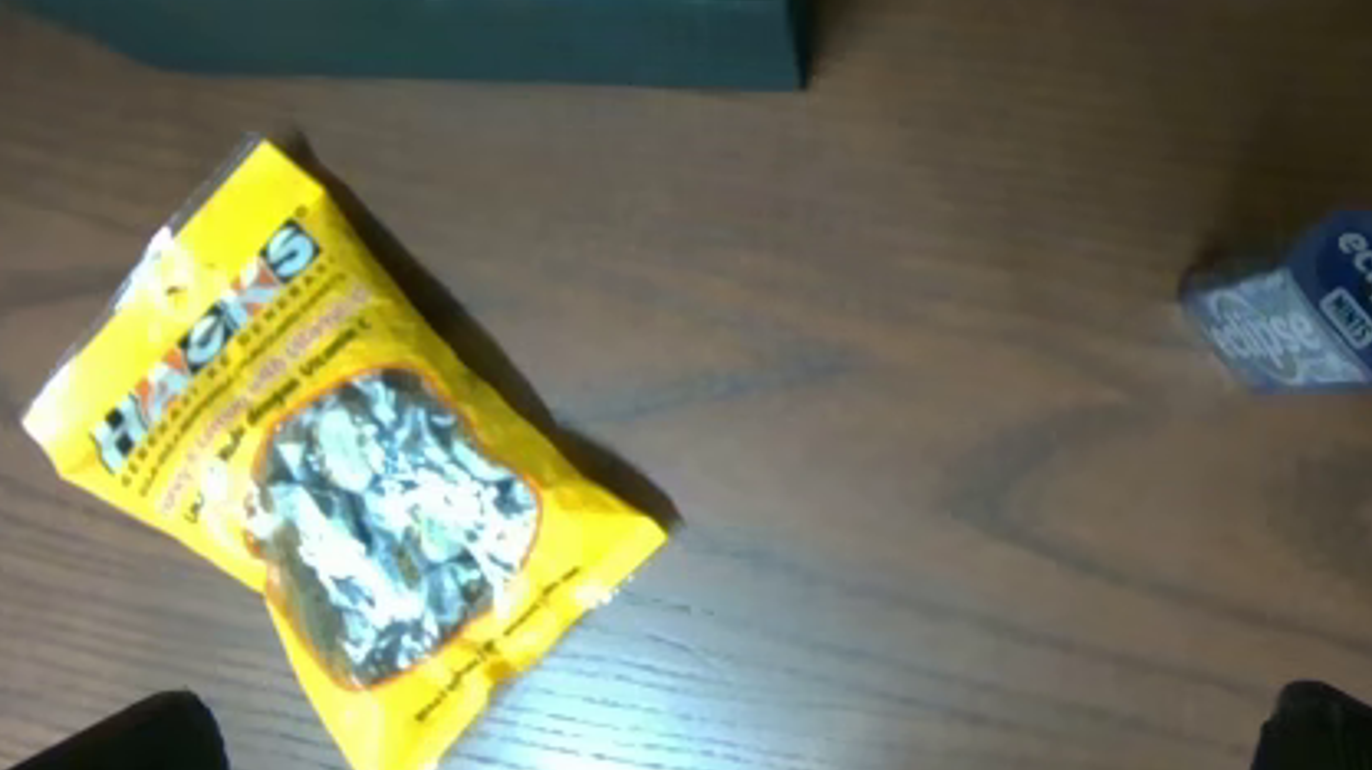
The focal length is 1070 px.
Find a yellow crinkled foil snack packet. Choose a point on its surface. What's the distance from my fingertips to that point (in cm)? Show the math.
Where the fingertips would meet: at (728, 768), depth ≈ 9.5 cm
Yellow crinkled foil snack packet: at (261, 409), depth ≈ 29.5 cm
Ahead = object depth - fingertip depth = 29.5 - 9.5 = 20.0 cm
Right of the fingertips ≈ -13.0 cm
Down from the fingertips ≈ -2.6 cm
Straight-line distance = √(ahead² + right² + down²) = √(20.0² + (-13.0)² + (-2.6)²) = 24.0 cm
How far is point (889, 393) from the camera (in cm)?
30.9
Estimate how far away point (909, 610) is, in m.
0.307
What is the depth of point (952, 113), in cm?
30.8
